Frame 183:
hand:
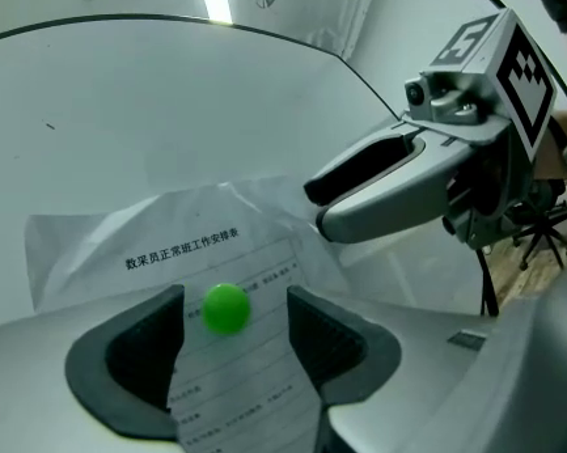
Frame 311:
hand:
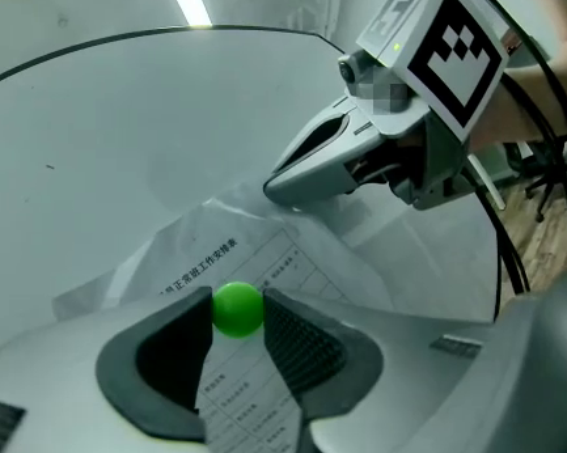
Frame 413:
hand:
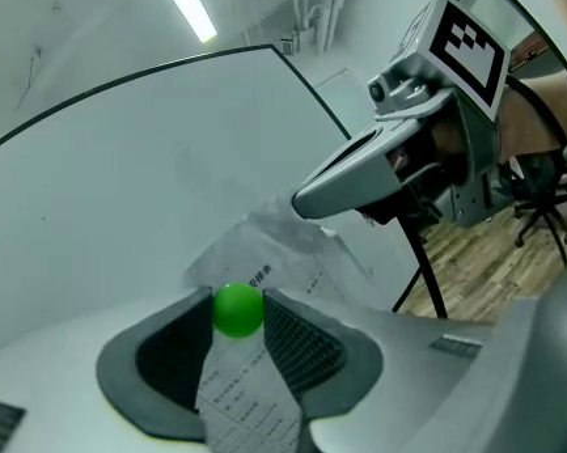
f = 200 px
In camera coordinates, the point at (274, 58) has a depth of 0.50 meters.
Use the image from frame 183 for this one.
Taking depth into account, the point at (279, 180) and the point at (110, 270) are 0.15 meters apart.
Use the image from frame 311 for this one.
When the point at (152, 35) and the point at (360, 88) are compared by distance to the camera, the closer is the point at (360, 88).
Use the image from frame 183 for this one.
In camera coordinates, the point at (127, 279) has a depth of 0.09 meters.
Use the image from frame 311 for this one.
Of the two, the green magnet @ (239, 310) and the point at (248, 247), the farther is the point at (248, 247).
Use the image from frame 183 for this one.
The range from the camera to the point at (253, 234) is 0.15 meters.
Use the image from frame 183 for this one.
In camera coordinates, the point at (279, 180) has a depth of 0.18 meters.
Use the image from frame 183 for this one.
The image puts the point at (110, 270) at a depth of 0.09 meters.
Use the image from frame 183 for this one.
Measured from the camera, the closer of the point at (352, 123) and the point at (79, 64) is the point at (79, 64).
